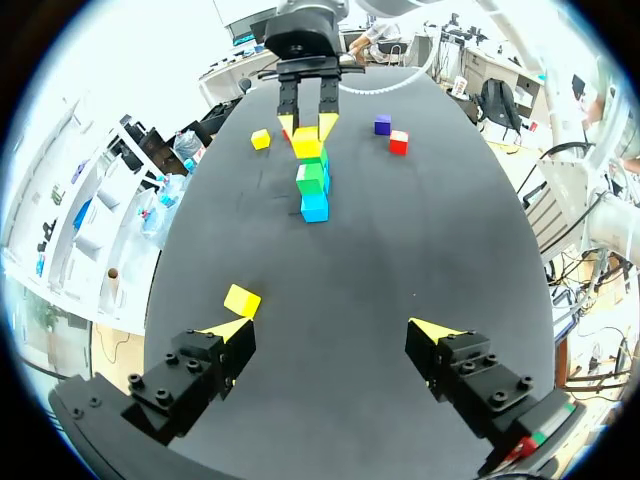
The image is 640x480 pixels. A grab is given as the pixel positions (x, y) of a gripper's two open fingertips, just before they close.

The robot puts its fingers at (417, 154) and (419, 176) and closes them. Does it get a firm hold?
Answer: No

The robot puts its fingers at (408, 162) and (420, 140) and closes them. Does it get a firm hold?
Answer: No

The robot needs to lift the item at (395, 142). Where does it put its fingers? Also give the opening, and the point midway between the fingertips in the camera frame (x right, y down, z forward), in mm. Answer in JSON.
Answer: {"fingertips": [[384, 144], [412, 149]], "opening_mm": 51, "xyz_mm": [121, -171, 326]}

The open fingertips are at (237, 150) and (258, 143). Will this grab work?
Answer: No

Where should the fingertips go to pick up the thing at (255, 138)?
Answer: [[251, 145], [274, 139]]

